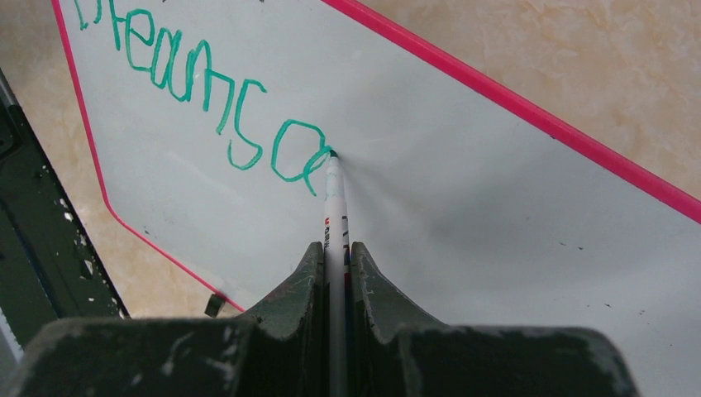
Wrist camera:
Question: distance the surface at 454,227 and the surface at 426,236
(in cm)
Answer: ~1.7 centimetres

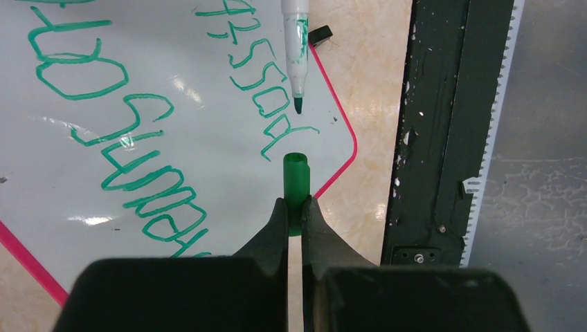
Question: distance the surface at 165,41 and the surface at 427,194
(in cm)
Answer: ~36.3 centimetres

